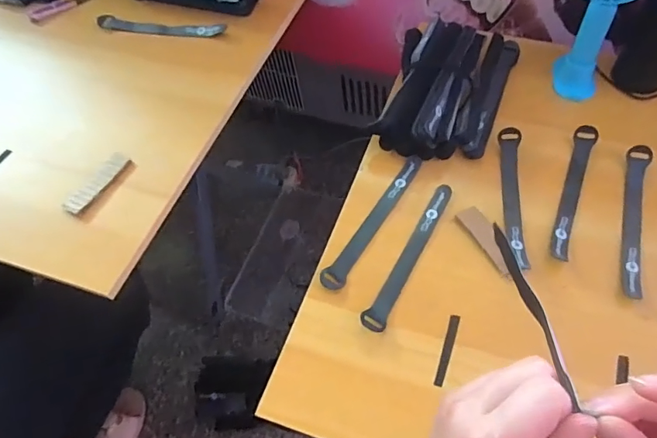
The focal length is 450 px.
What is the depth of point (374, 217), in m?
0.51
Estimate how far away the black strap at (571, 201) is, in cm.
50.9
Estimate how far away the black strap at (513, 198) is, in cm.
50.5
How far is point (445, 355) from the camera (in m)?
0.43
